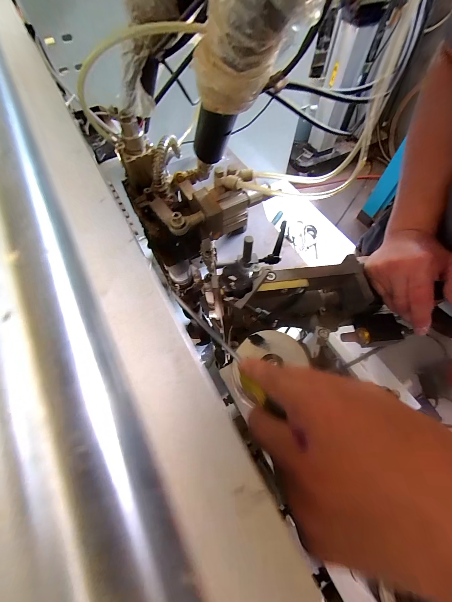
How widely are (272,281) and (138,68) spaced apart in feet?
1.04

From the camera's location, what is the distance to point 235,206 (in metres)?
0.28

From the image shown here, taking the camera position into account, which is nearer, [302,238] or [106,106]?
[106,106]

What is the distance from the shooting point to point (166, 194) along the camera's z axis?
1.113 ft

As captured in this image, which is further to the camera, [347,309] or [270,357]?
[347,309]

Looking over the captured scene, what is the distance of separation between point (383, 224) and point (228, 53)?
0.57 m

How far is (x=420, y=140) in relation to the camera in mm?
329

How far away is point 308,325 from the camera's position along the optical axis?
374 millimetres

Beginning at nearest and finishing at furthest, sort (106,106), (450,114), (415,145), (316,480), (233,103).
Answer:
(316,480) < (233,103) < (450,114) < (415,145) < (106,106)

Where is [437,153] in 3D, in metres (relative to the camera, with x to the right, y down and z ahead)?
(0.286, -0.200, 0.326)

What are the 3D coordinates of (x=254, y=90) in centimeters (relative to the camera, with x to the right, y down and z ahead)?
(2.8, -20.4, 23.3)

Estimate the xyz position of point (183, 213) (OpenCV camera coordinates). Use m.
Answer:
(-0.057, -0.118, 0.324)

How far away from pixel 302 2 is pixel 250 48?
0.04 metres

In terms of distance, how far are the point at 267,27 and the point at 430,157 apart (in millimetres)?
288

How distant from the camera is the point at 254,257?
1.357 feet

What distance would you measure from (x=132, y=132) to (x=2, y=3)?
0.37 m

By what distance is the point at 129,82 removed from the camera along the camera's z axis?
31.2cm

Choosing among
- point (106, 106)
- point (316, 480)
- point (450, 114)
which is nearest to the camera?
point (316, 480)

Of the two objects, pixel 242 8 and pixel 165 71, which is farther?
pixel 165 71

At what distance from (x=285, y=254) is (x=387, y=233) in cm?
16.2

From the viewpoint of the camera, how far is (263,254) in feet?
1.54

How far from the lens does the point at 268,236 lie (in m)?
0.47

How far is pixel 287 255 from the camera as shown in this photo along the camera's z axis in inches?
17.86
